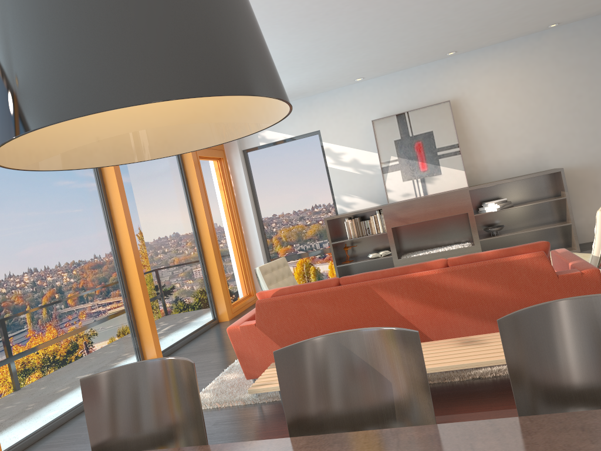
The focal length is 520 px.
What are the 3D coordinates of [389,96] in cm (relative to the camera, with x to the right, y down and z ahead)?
(140, -197, 819)

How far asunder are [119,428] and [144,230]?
4676 millimetres

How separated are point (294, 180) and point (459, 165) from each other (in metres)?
2.69

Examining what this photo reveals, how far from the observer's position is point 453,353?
3114mm

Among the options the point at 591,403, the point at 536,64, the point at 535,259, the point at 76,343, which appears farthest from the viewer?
the point at 536,64

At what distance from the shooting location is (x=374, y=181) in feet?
27.5

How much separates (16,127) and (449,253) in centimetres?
721

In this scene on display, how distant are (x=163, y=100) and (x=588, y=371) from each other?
144 centimetres

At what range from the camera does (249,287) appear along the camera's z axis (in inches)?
345

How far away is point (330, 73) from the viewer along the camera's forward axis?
7267mm

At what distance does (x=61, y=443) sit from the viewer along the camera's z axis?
13.4 ft

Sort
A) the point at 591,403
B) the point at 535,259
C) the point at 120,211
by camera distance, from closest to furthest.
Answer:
the point at 591,403 < the point at 535,259 < the point at 120,211

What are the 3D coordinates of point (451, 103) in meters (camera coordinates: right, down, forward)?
(2.30, -1.80, 7.96)

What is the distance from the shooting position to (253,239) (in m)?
8.86

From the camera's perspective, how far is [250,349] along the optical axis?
395 centimetres

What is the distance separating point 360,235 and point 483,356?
5008 mm

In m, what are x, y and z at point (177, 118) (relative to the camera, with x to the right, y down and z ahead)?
(-0.30, -0.25, 1.29)

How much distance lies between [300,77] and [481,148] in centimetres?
298

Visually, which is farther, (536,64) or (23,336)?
(536,64)

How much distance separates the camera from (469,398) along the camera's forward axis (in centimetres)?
329

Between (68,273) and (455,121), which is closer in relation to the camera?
(68,273)

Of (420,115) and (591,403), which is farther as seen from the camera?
(420,115)

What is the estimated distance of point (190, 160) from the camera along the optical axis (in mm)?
7617
